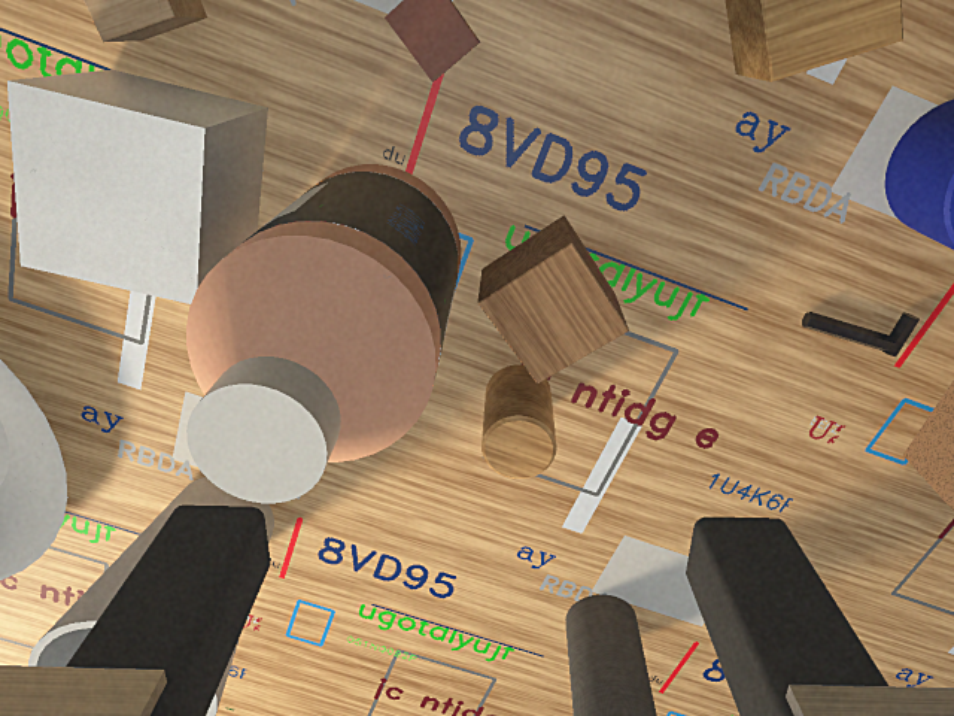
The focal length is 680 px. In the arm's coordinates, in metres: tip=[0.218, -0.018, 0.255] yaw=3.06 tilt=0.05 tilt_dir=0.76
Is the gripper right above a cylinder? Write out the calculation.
Cylinder: pixel (517, 424)
Spot straight below the gripper: (500, 225)
Gap right in the image ~ 0.009 m
Gap up in the image ~ -0.061 m
Image right, in the arm's axes = (cos(yaw), sin(yaw)) = (cos(3.06), sin(3.06)) = (-0.997, 0.082)
Image up, in the arm's axes = (-sin(yaw), cos(yaw)) = (-0.082, -0.997)
Move = gap right * image right + gap up * image up = 0.009 * (-0.997, 0.082) + (-0.061) * (-0.082, -0.997) = (-0.004, 0.062) m
New position = tip + move = (0.218, -0.018) + (-0.004, 0.062) = (0.214, 0.044) m
Length of the move = sqrt((-0.004)**2 + 0.062**2) = 0.062 m
Lined up (within 0.02 m)? 0.062 >= 0.02, so no
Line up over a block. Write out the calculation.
Block: pixel (550, 300)
Spot straight below the gripper: (500, 225)
Gap right in the image ~ 0.019 m
Gap up in the image ~ -0.015 m
Image right, in the arm's axes = (cos(yaw), sin(yaw)) = (cos(3.06), sin(3.06)) = (-0.997, 0.082)
Image up, in the arm's axes = (-sin(yaw), cos(yaw)) = (-0.082, -0.997)
Move = gap right * image right + gap up * image up = 0.019 * (-0.997, 0.082) + (-0.015) * (-0.082, -0.997) = (-0.018, 0.017) m
New position = tip + move = (0.218, -0.018) + (-0.018, 0.017) = (0.200, -0.001) m
Length of the move = sqrt((-0.018)**2 + 0.017**2) = 0.025 m
Already lined up (within 0.02 m)? 0.025 >= 0.02, so no
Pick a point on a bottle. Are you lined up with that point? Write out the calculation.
Bottle: pixel (321, 333)
Spot straight below the gripper: (500, 225)
Gap right in the image ~ -0.040 m
Gap up in the image ~ 0.006 m (as if seen from straight overhead; perspective puts the point's pixel below the landing spot)
Image right, in the arm's axes = (cos(yaw), sin(yaw)) = (cos(3.06), sin(3.06)) = (-0.997, 0.082)
Image up, in the arm's axes = (-sin(yaw), cos(yaw)) = (-0.082, -0.997)
Move = gap right * image right + gap up * image up = -0.040 * (-0.997, 0.082) + 0.006 * (-0.082, -0.997) = (0.039, -0.009) m
New position = tip + move = (0.218, -0.018) + (0.039, -0.009) = (0.257, -0.027) m
Length of the move = sqrt(0.039**2 + (-0.009)**2) = 0.040 m
Lined up (within 0.02 m)? 0.040 >= 0.02, so no
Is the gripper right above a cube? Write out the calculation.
Cube: pixel (133, 179)
Spot straight below the gripper: (500, 225)
Gap right in the image ~ -0.111 m
Gap up in the image ~ 0.027 m
Image right, in the arm's axes = (cos(yaw), sin(yaw)) = (cos(3.06), sin(3.06)) = (-0.997, 0.082)
Image up, in the arm's axes = (-sin(yaw), cos(yaw)) = (-0.082, -0.997)
Move = gap right * image right + gap up * image up = -0.111 * (-0.997, 0.082) + 0.027 * (-0.082, -0.997) = (0.108, -0.036) m
New position = tip + move = (0.218, -0.018) + (0.108, -0.036) = (0.326, -0.054) m
Length of the move = sqrt(0.108**2 + (-0.036)**2) = 0.114 m
Lined up (within 0.02 m)? 0.114 >= 0.02, so no
